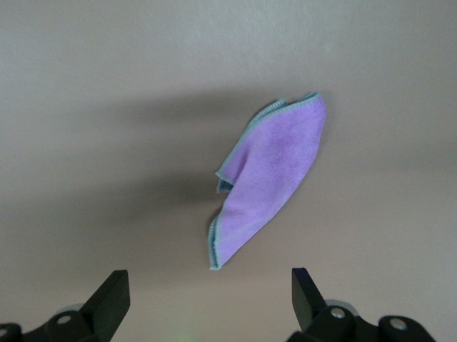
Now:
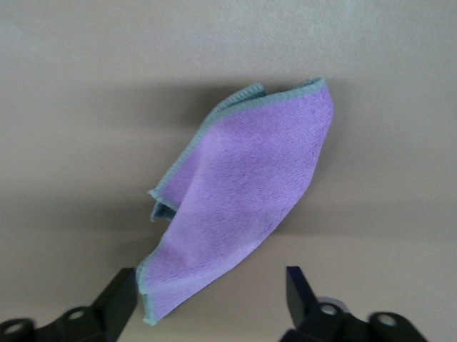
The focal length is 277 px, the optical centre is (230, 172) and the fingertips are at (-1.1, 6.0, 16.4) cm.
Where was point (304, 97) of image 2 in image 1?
[310, 103]
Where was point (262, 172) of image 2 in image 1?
[289, 150]
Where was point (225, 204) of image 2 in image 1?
[269, 172]
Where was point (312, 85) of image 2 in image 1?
[313, 97]
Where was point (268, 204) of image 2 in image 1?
[293, 170]
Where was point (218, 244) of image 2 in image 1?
[266, 197]
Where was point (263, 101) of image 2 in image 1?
[287, 108]
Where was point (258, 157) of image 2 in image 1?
[286, 141]
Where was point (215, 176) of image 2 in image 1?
[262, 155]
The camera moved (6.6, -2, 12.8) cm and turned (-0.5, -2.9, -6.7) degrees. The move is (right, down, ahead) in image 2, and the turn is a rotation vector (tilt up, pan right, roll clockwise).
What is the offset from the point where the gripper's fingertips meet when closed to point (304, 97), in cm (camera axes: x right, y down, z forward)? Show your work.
In image 1: (310, 103)
Lens distortion: small
Without the rotation = (310, 103) rotated by (0.5, 2.9, 6.7) degrees = (333, 110)
Disparity in x = 333 − 304 = 29 px
Pixels from centre = 333 − 230 = 103 px
Depth = (focal length × move right − pixels from centre × move ahead) ÷ disparity = (277 × 6.6 − 103 × 12.8) ÷ 29 = (1828.2 − 1318.4) ÷ 29 = 509.8 ÷ 29 = 17.6 cm
Right of the camera = (x − centre x) × depth ÷ focal length = (304 − 230) × 17.6 ÷ 277 = 4.7 cm
Down from the camera = (y − centre y) × depth ÷ focal length = (97 − 172) × 17.6 ÷ 277 = -4.8 cm
Offset = (right, down, depth) − fingertips = (4.7, -4.8, 17.6) − (-1.1, 6.0, 16.4) = (5.8, -10.8, 1.2) cm
Between the fingers? no
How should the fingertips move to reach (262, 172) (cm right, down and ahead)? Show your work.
In image 1: (289, 150)
Lens distortion: small
Without the rotation = (289, 150) rotated by (0.5, 2.9, 6.7) degrees = (306, 155)
Disparity in x = 306 − 262 = 44 px
Pixels from centre = 306 − 230 = 76 px
Depth = (focal length × move right − pixels from centre × move ahead) ÷ disparity = (277 × 6.6 − 76 × 12.8) ÷ 44 = (1828.2 − 972.8) ÷ 44 = 855.4 ÷ 44 = 19.4 cm
Right of the camera = (x − centre x) × depth ÷ focal length = (262 − 230) × 19.4 ÷ 277 = 2.2 cm
Down from the camera = (y − centre y) × depth ÷ focal length = (172 − 172) × 19.4 ÷ 277 = 0.0 cm
Offset = (right, down, depth) − fingertips = (2.2, 0.0, 19.4) − (-1.1, 6.0, 16.4) = (3.3, -6.0, 3.0) cm
Between the fingers? no
